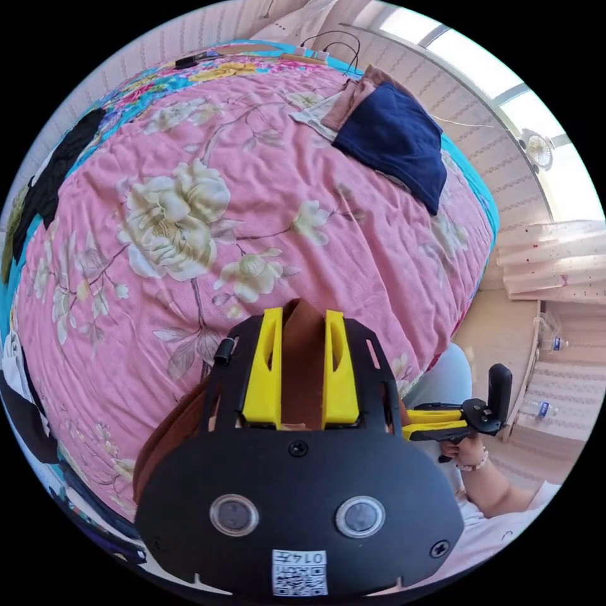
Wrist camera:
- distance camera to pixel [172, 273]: 179 millimetres
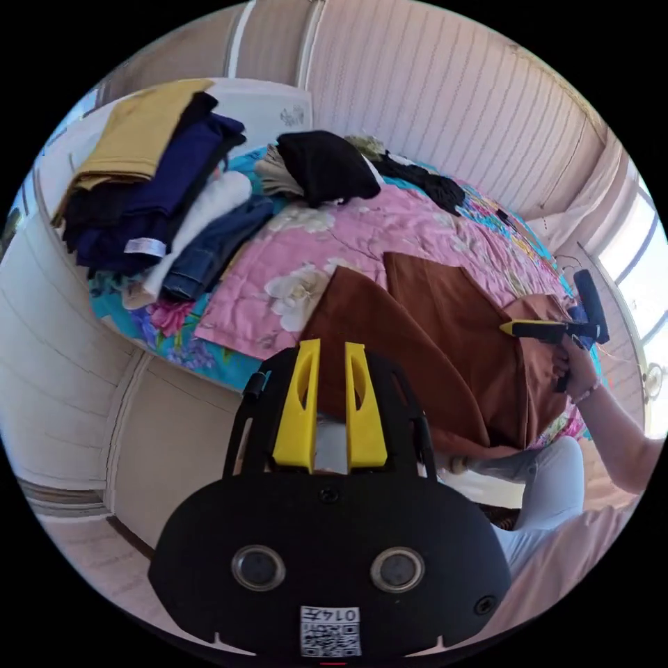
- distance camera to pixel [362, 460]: 60 millimetres
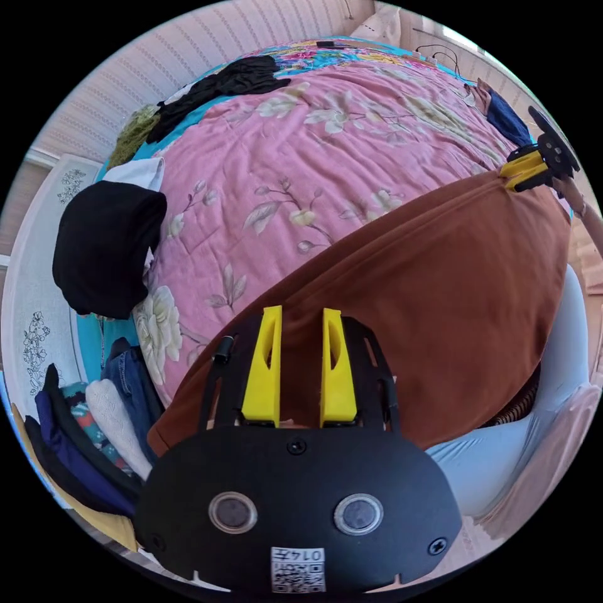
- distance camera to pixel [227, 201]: 232 millimetres
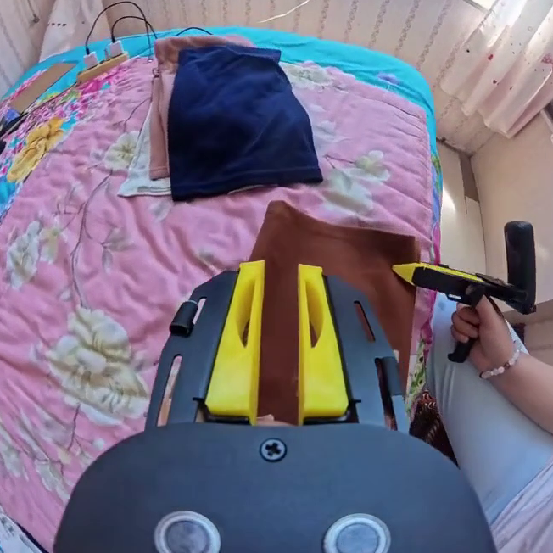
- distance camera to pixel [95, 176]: 351 millimetres
